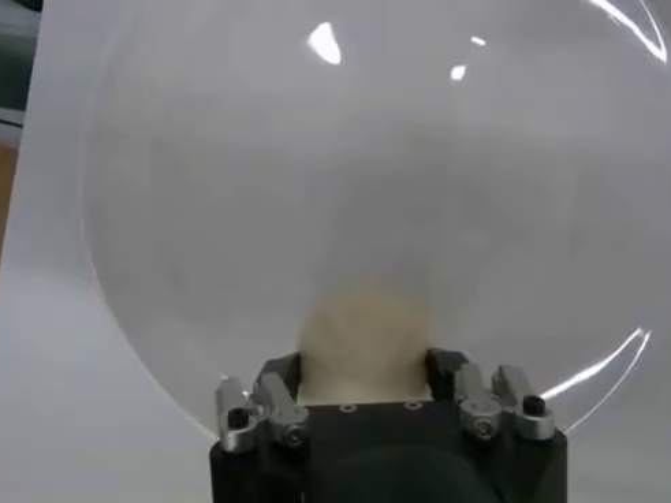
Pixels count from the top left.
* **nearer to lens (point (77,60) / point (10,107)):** Point (77,60).
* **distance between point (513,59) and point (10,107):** 818 mm.
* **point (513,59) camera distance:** 248 mm.
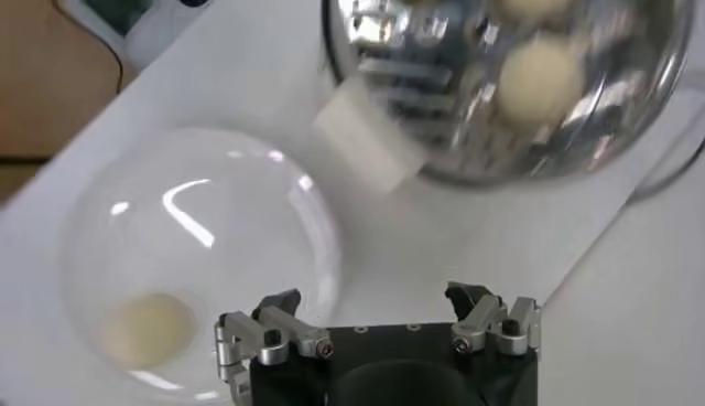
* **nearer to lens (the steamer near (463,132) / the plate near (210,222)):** The steamer.
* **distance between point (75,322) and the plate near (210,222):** 190 mm.
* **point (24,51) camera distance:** 1014 mm.
